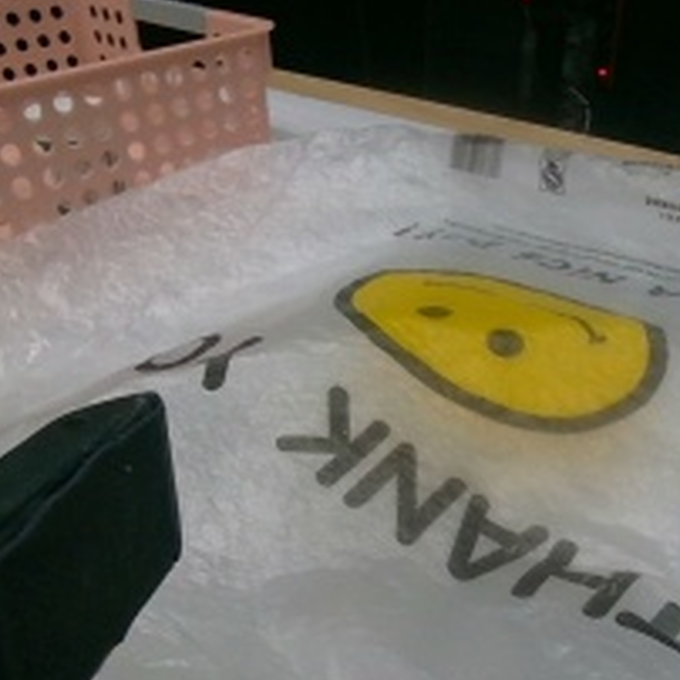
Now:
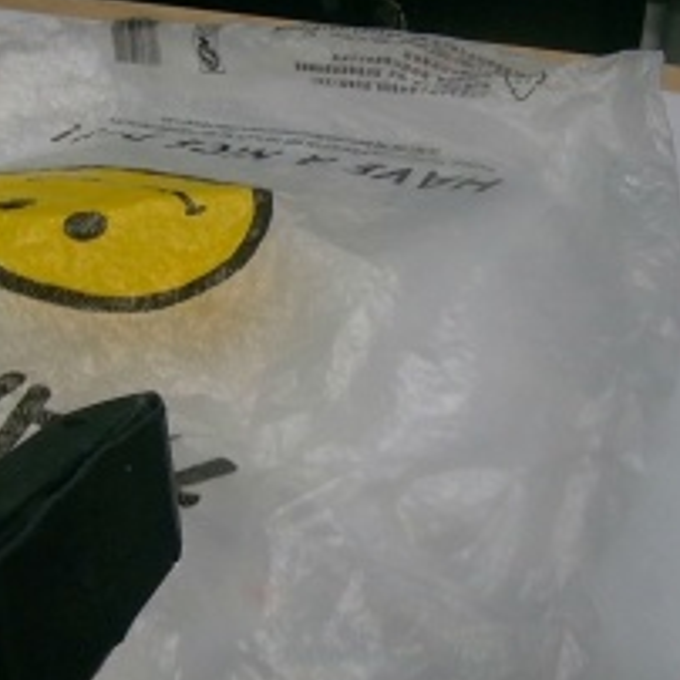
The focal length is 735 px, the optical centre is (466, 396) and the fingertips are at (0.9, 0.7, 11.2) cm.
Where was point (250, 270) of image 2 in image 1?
[655, 407]
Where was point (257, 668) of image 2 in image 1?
out of view
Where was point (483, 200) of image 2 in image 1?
out of view
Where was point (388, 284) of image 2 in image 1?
out of view
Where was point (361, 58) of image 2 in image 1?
out of view
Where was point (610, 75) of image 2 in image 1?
out of view
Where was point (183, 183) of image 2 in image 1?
[572, 307]
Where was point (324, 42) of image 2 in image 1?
[679, 182]
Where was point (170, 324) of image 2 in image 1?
[588, 451]
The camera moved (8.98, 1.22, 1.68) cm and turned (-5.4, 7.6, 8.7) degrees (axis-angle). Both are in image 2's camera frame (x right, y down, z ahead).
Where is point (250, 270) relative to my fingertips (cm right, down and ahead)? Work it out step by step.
Same point in image 1: (655, 407)
Lens distortion: small
Without the rotation = (655, 407) rotated by (5.4, -7.6, -8.7) degrees = (549, 317)
Disparity in x = 549 - 250 = 299 px
Pixels from centre = 549 - 466 = 83 px
Depth = (focal length · move right - pixels from centre · move ahead) / disparity = (735 · 8.98 - 83 · 1.68) / 299 = (6600.3 - 139.44) / 299 = 6460.86 / 299 = 21.6 cm
Right of the camera = (x - centre x) · depth / focal length = (250 - 466) · 21.6 / 735 = -6.3 cm
Down from the camera = (y - centre y) · depth / focal length = (270 - 396) · 21.6 / 735 = -3.7 cm
From the fingertips = (right, down, depth) - fingertips = (-6.3, -3.7, 21.6) - (0.9, 0.7, 11.2) = (-7.2, -4.4, 10.4) cm
Between the fingers? no
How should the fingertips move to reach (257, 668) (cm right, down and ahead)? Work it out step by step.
Same point in image 1: out of view, so can't triangulate
Depth ≈ 14.4 cm
Right of the camera = (x - centre x) · depth / focal length = (257 - 466) · 14.4 / 735 = -4.1 cm
Down from the camera = (y - centre y) · depth / focal length = (668 - 396) · 14.4 / 735 = 5.3 cm
From the fingertips = (right, down, depth) - fingertips = (-4.1, 5.3, 14.4) - (0.9, 0.7, 11.2) = (-5.0, 4.6, 3.2) cm
Between the fingers? no
